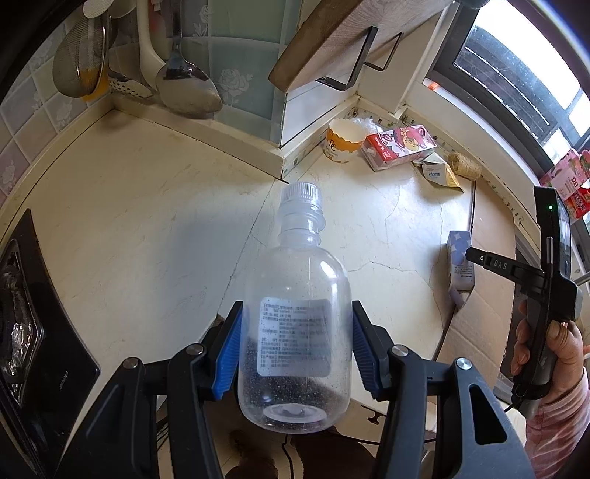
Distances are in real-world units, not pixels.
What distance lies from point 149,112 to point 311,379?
0.495 m

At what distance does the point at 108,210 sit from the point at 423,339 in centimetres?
45.0

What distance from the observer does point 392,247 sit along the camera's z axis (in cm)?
27.3

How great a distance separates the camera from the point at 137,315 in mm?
198

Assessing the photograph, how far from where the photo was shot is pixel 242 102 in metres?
0.235

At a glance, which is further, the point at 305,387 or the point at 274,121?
the point at 274,121

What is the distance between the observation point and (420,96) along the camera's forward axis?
1.198ft

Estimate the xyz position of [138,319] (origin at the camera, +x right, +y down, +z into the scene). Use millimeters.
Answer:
(-168, 76, 197)

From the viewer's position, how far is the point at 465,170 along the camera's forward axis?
35.1 centimetres

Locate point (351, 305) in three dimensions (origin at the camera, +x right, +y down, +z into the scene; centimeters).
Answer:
(2.8, 2.7, 10.6)

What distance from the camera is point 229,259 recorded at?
24.0 centimetres

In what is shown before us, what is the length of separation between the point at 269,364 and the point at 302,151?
28.9 centimetres

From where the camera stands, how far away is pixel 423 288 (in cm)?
25.4

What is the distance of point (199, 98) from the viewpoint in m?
0.232

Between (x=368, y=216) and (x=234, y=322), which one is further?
(x=368, y=216)

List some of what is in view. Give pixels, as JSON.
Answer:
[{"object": "black stove", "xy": [22, 331]}, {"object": "clear plastic bottle", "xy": [298, 265]}]

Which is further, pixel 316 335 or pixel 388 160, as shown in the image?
pixel 388 160

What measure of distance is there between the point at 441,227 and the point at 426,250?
62mm
